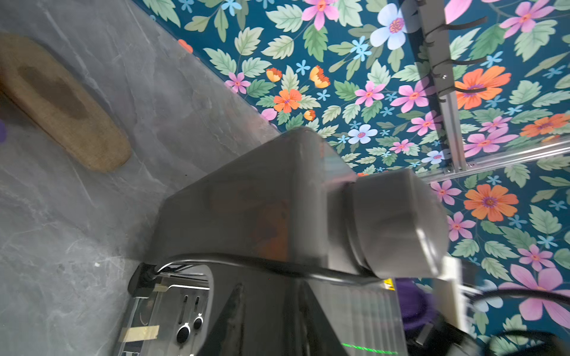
move needed by the fingertips to reach the wooden block located at [107, 150], gripper frame
[inches] Format: JSON Count right and up and forward as positive.
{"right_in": -8.3, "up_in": 0.2, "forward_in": 7.0}
